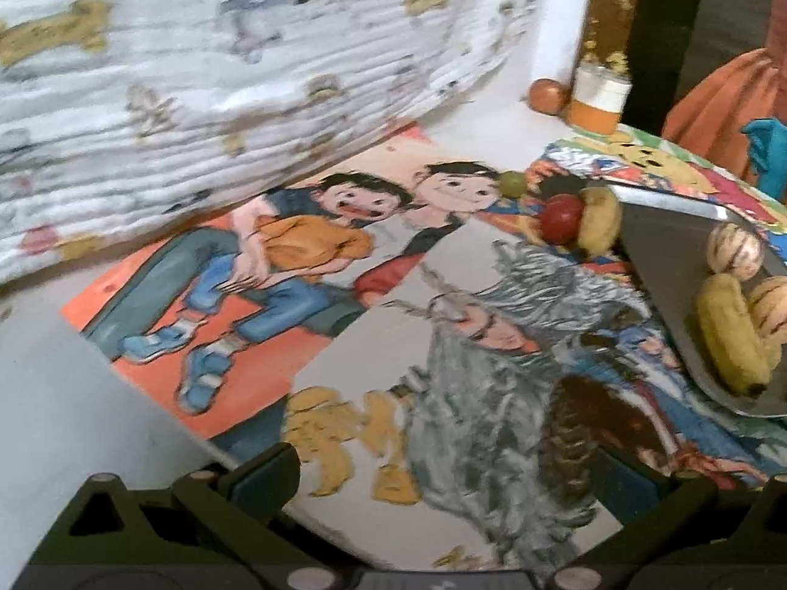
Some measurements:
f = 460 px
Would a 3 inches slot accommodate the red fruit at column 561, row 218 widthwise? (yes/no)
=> yes
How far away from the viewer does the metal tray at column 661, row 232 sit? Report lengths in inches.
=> Relative to the camera, the metal tray at column 661, row 232 sits at a depth of 15.3 inches.
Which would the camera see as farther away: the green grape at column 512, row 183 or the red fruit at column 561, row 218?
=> Between the green grape at column 512, row 183 and the red fruit at column 561, row 218, the one lying at greater depth is the green grape.
